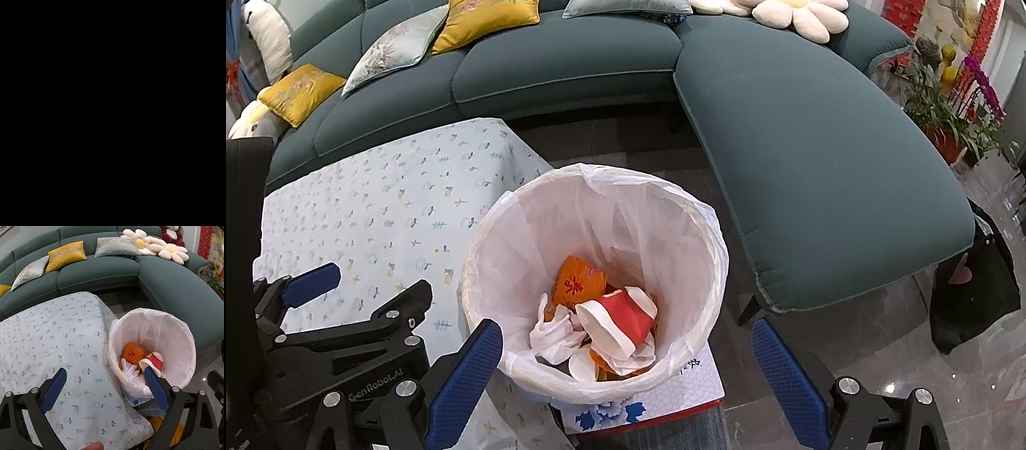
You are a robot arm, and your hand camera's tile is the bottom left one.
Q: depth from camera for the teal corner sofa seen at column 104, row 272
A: 710 mm
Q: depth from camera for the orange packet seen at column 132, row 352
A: 398 mm
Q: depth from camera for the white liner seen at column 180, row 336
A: 291 mm
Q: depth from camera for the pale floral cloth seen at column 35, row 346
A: 279 mm
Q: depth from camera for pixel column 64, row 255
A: 693 mm
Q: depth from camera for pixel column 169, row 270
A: 644 mm
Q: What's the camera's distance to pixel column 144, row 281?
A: 704 mm
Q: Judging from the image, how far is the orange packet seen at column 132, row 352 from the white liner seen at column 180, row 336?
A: 187 mm
